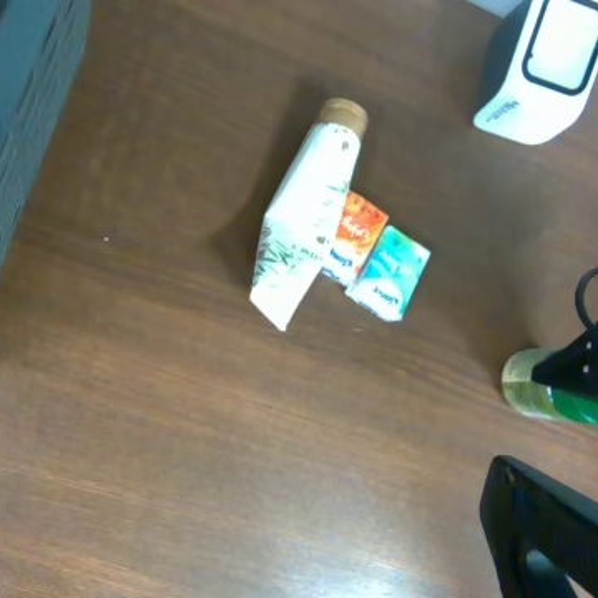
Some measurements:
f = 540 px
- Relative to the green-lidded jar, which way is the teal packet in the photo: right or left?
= left
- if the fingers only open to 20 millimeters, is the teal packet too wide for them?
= Yep
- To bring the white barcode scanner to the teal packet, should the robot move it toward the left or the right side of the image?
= left
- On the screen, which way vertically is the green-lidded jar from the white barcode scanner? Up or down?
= down
